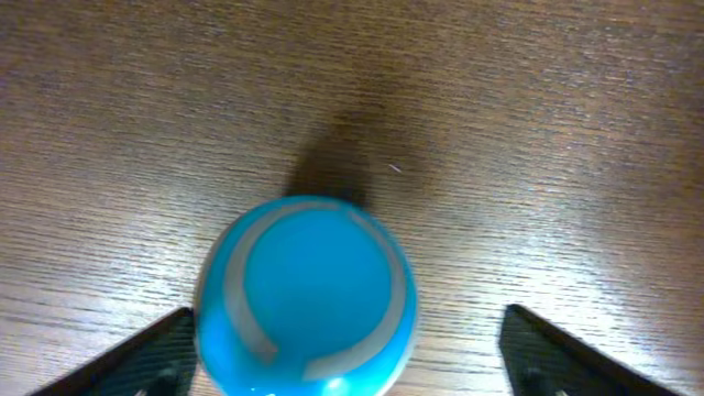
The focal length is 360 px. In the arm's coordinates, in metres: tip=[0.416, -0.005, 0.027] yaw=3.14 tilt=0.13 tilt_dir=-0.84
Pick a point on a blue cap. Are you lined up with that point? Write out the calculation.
Blue cap: pixel (306, 304)
Spot straight below the gripper: (349, 325)
Gap right in the image ≈ -0.008 m
Gap up in the image ≈ 0.017 m
Image right, in the arm's axes = (cos(yaw), sin(yaw)) = (cos(3.14), sin(3.14)) = (-1.000, 0.002)
Image up, in the arm's axes = (-sin(yaw), cos(yaw)) = (-0.002, -1.000)
Move = gap right × image right + gap up × image up = -0.008 × (-1.000, 0.002) + 0.017 × (-0.002, -1.000) = (0.008, -0.017) m
Target = tip + move = (0.416, -0.005) + (0.008, -0.017) = (0.424, -0.022) m
Distance to move = √(0.008² + (-0.017)²) = 0.019 m
Lined up (within 0.02 m)? 0.019 < 0.02, so yes
